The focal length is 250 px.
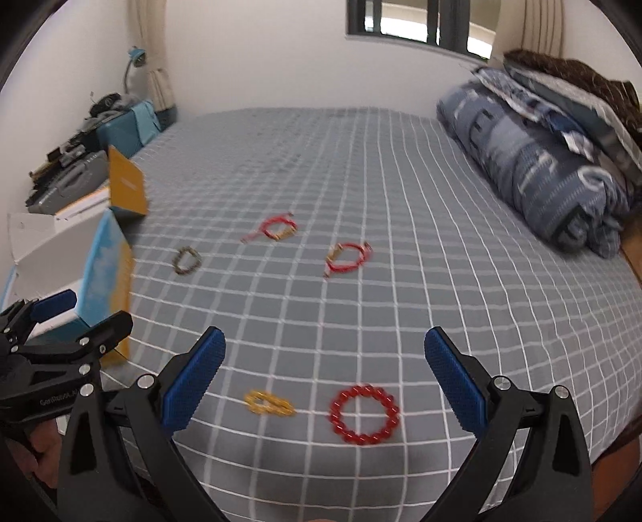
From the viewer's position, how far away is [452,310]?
318 mm

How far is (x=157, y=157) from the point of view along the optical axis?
0.793 metres

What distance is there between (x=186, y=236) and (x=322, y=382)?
0.372m

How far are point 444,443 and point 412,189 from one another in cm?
56.6

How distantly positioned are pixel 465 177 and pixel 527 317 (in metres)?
0.544

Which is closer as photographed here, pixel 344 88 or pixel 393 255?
pixel 393 255

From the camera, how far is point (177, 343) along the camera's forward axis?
271mm

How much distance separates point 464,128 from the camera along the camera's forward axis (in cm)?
72.1

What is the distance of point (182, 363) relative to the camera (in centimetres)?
7.2

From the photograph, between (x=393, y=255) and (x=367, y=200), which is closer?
(x=393, y=255)

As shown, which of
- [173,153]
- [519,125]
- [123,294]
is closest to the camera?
[123,294]

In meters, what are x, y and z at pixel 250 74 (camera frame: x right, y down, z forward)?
(-0.383, -0.923, 0.918)

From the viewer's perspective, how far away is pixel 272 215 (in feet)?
1.592

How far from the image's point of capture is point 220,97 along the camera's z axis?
100.1 cm

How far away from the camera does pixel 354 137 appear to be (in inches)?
33.13

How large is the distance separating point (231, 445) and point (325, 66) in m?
1.295

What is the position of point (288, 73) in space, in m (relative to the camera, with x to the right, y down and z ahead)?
(-0.188, -0.893, 0.916)

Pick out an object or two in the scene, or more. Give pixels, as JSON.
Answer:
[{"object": "folded blue quilt", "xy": [538, 169]}, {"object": "red bead bracelet", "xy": [364, 414]}, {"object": "brown bracelet", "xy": [187, 260]}]
